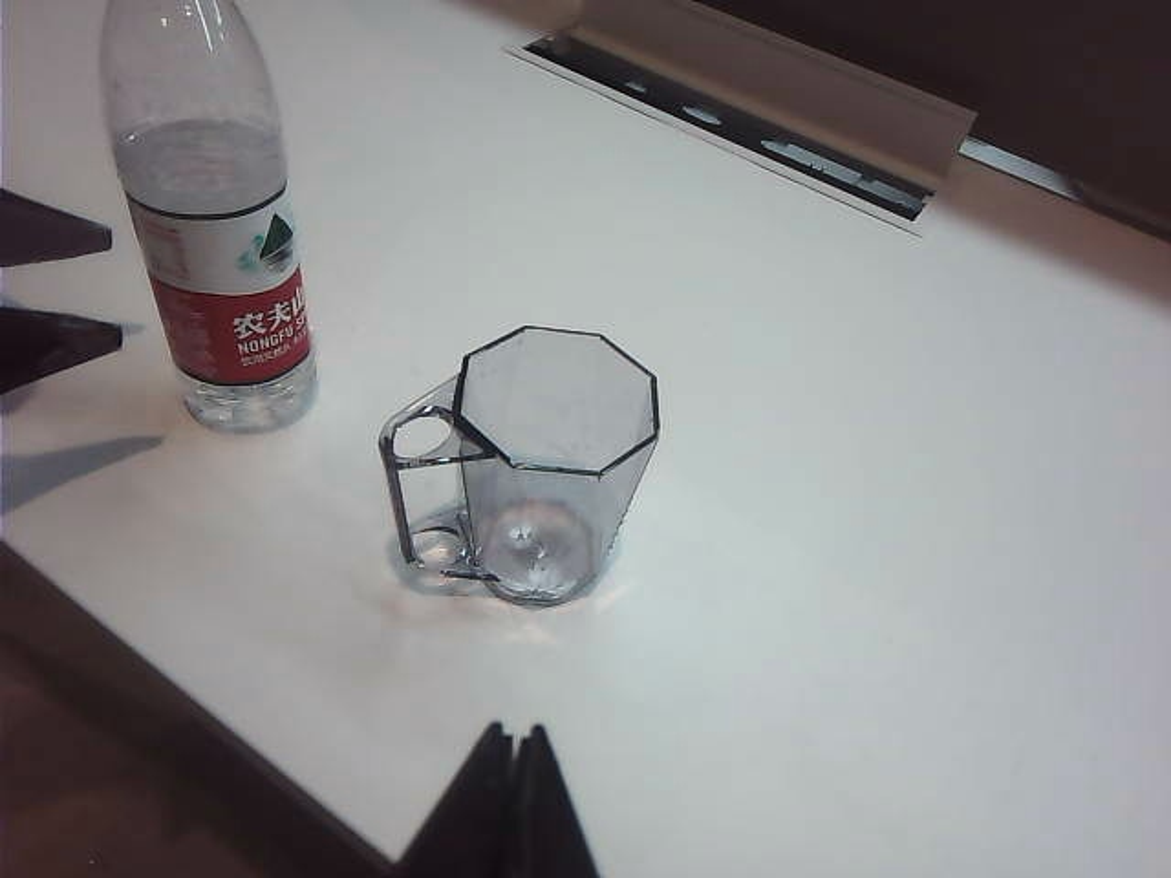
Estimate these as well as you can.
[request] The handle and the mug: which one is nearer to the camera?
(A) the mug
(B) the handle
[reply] (B)
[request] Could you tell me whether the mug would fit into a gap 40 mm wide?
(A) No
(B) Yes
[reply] (A)
